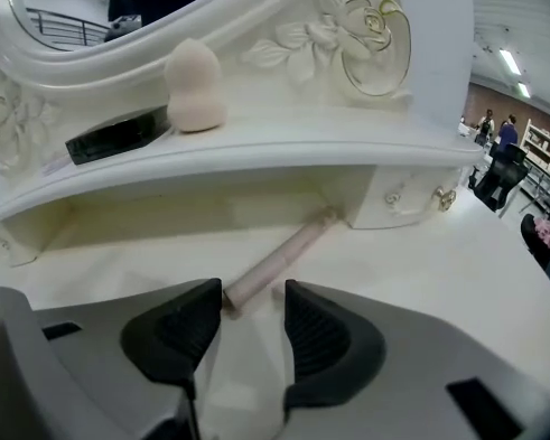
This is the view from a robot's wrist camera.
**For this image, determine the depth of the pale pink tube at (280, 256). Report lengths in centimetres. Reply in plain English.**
Roughly 12.8cm.

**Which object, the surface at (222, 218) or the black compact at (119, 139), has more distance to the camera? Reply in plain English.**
The farther one is the surface at (222, 218).

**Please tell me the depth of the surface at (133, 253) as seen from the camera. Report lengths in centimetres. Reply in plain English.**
Its depth is about 12.6cm.

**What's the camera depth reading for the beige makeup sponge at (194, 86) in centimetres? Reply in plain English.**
About 7.0cm.

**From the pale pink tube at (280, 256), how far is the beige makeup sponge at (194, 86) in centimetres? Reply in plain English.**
Best guess: 12.7cm.

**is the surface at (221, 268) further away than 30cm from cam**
nope

